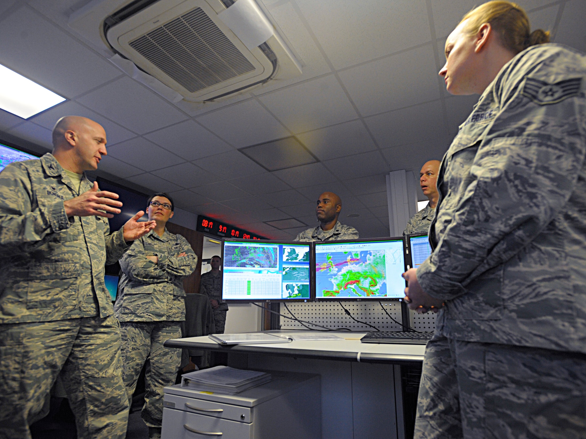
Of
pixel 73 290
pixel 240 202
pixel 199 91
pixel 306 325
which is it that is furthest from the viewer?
pixel 240 202

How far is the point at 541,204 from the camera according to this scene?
0.53m

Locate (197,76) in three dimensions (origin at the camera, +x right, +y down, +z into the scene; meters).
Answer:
(-0.70, -1.04, 2.36)

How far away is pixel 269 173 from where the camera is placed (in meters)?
4.26

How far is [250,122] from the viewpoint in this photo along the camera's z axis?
10.1ft

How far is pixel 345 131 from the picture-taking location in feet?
10.6

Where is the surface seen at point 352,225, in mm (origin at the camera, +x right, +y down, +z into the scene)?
(1195, 126, 6445)

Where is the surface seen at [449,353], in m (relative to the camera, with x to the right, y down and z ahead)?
(0.33, 0.28, 0.69)

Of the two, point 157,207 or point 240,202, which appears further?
point 240,202

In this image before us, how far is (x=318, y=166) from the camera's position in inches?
158

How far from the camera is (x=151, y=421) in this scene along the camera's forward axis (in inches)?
79.0

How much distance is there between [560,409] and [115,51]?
2.68 meters

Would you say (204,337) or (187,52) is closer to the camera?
(204,337)

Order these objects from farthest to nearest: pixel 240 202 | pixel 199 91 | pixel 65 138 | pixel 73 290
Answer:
pixel 240 202
pixel 199 91
pixel 65 138
pixel 73 290

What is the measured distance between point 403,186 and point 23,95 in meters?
3.95

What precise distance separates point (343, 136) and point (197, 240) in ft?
11.4

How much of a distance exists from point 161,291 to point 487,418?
85.9 inches

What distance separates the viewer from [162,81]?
94.2 inches

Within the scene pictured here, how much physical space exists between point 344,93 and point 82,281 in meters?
2.26

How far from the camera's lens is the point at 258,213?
588 centimetres

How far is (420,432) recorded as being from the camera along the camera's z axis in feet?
2.27

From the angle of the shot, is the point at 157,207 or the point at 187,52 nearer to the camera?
the point at 187,52

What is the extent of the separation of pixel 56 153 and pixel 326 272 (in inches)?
54.3
